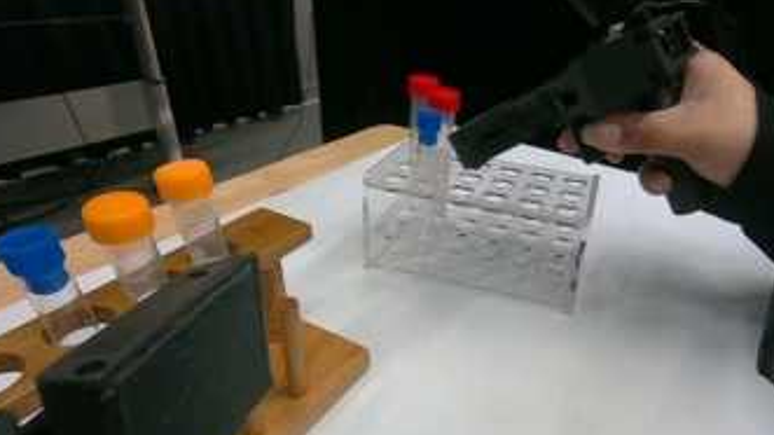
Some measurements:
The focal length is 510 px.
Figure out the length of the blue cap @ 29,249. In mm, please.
23 millimetres
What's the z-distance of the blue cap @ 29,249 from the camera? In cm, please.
16.2 centimetres
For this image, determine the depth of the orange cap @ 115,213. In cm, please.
17.7 centimetres
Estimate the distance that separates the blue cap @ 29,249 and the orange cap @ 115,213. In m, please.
0.026 metres
